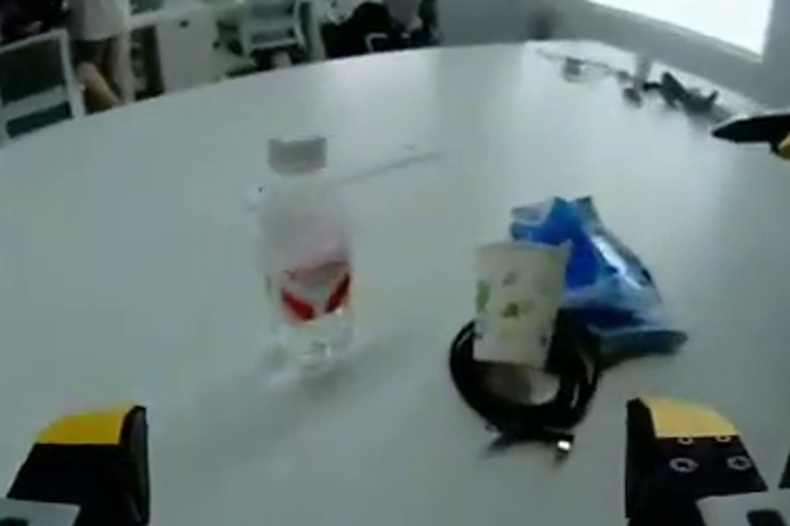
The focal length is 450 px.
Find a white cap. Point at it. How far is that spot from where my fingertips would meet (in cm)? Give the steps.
Where the fingertips would meet: at (363, 391), depth: about 12.4 cm
White cap: at (294, 157), depth: about 23.4 cm
Ahead = object depth - fingertip depth = 23.4 - 12.4 = 11.0 cm
Right of the fingertips: about -3.9 cm
Down from the fingertips: about -8.3 cm
Total distance = sqrt(ahead^2 + right^2 + down^2) = sqrt(11.0^2 + (-3.9)^2 + (-8.3)^2) = 14.3 cm
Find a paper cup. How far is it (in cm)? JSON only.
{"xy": [520, 290], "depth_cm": 28.5}
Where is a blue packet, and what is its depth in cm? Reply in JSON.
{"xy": [613, 294], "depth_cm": 32.4}
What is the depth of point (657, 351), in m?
0.320
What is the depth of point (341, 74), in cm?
101.7
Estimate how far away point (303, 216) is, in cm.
24.7
